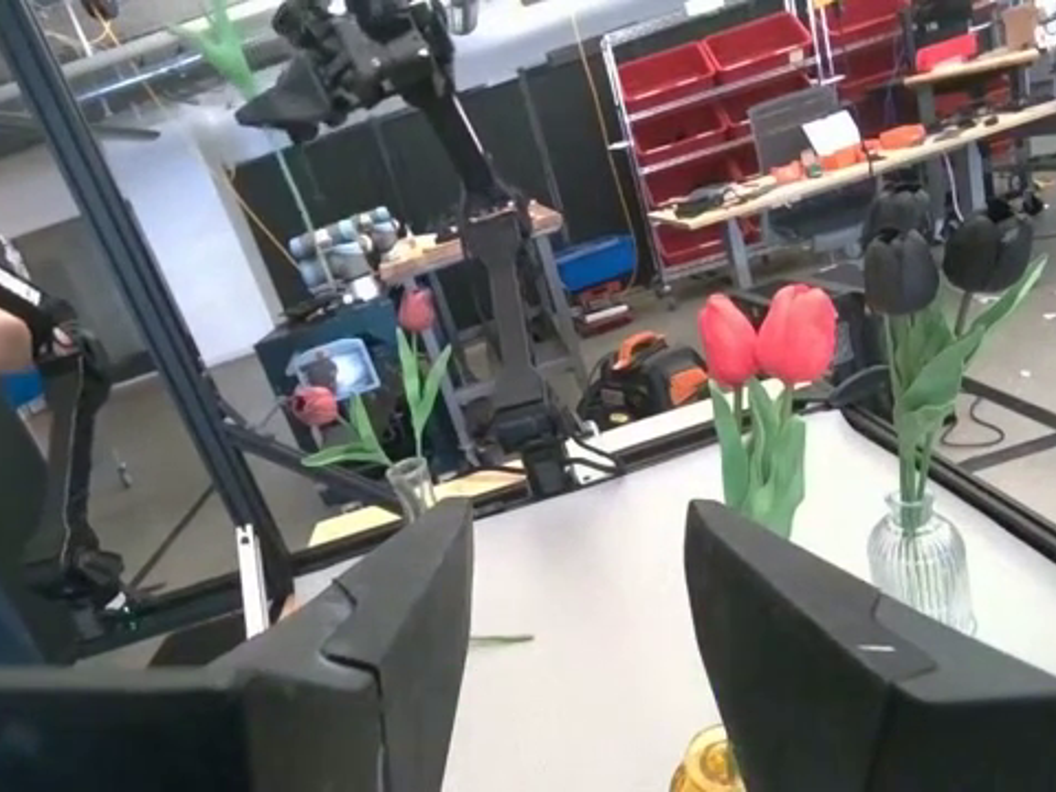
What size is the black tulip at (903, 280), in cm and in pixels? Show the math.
Actual size ≈ 4.1 cm
Edges: (903, 234), (903, 313)
Size in pixels = 313 − 234 = 79 px
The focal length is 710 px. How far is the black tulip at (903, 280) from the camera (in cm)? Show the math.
Distance = focal length × actual size ÷ size in pixels = 710 × 4.1 ÷ 79 = 36.8 cm
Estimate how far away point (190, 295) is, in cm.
494.2
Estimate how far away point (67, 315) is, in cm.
85.7
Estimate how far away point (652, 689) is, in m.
0.552
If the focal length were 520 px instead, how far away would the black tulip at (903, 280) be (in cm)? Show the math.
Distance = focal length × actual size ÷ size in pixels = 520 × 4.1 ÷ 79 = 27.0 cm
